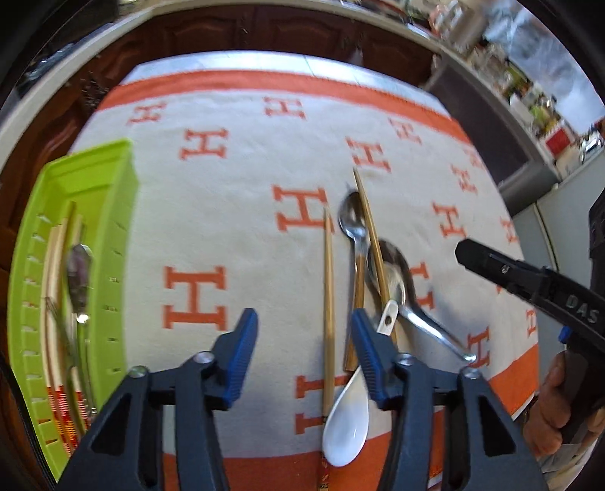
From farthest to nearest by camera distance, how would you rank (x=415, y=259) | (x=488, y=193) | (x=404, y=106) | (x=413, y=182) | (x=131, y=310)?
(x=404, y=106) → (x=488, y=193) → (x=413, y=182) → (x=415, y=259) → (x=131, y=310)

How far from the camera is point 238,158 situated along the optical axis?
196mm

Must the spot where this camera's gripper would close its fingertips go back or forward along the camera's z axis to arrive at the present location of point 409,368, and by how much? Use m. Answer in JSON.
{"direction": "back", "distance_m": 0.062}

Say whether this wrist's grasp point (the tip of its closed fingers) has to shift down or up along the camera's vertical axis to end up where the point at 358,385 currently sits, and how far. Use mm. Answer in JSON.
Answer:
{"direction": "down", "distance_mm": 53}

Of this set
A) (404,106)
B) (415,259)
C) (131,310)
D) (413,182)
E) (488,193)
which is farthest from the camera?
(404,106)

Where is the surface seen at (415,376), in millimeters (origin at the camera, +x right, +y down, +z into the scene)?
(39, 41, 64)

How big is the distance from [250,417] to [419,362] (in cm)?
11.7

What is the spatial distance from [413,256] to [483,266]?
0.085 metres

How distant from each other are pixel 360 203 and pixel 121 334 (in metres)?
0.213

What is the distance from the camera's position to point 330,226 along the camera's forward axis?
18.7 cm

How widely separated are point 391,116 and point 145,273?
1.197 ft

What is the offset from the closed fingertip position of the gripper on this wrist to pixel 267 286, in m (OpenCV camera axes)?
(-0.024, -0.014, 0.031)

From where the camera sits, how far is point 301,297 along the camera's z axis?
164mm

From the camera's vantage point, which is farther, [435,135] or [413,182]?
[435,135]

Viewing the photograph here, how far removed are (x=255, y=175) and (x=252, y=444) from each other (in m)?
0.213

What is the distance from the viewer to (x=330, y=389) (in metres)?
0.142

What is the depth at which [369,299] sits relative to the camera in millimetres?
173

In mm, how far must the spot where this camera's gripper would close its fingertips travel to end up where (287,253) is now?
57

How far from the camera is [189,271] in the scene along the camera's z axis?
0.501 feet

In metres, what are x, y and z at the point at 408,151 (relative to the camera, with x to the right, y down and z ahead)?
(0.139, -0.137, 0.257)

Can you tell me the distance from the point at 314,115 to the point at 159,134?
0.180m

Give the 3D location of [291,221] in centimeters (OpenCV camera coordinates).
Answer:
(-0.8, -2.8, 18.3)

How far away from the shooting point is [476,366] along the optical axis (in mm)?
171

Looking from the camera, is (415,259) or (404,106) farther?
(404,106)

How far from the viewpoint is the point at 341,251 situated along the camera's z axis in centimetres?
18.3

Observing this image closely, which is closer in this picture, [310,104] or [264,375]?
[264,375]

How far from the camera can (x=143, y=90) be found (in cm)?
21.3
